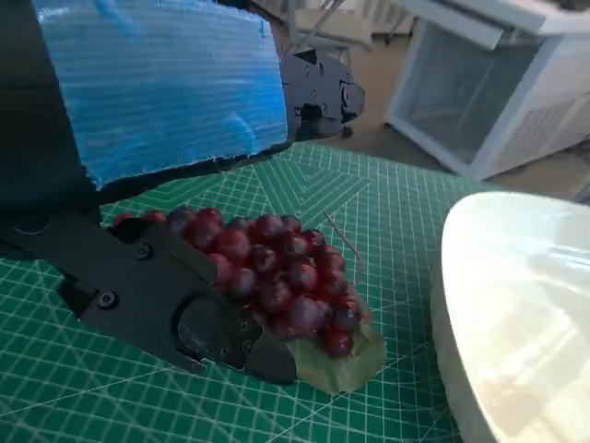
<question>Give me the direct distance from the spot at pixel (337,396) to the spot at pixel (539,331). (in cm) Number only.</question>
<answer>16.3</answer>
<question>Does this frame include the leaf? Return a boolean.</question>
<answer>true</answer>
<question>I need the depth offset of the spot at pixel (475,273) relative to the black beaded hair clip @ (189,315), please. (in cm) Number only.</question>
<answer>no black beaded hair clip in view</answer>
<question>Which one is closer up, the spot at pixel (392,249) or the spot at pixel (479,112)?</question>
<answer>spot at pixel (392,249)</answer>
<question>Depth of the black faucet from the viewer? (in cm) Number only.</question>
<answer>not in the image</answer>
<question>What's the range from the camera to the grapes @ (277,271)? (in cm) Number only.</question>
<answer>18.7</answer>
